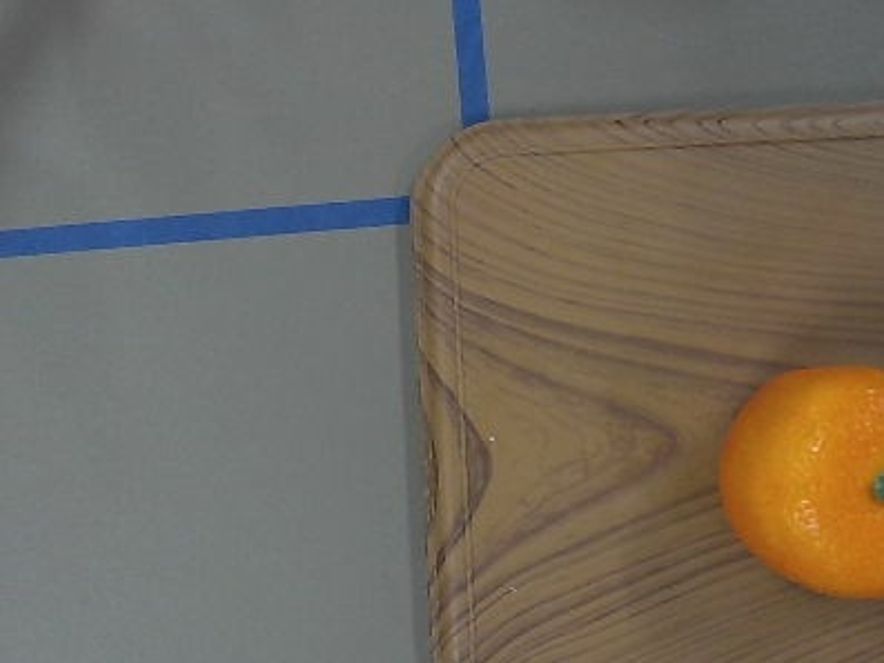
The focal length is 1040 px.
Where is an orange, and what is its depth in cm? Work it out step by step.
Pixel: (849, 477)
Opposite edges: (850, 368), (850, 597)
Apparent size = 597 − 368 = 229 px
Actual size ≈ 6.8 cm
Depth = focal length × actual size ÷ apparent size = 1040 × 6.8 ÷ 229 = 30.9 cm
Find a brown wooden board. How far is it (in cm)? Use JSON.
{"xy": [626, 270], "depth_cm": 35.8}
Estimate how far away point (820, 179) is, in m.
0.36
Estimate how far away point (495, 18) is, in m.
0.38
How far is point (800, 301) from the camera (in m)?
0.35
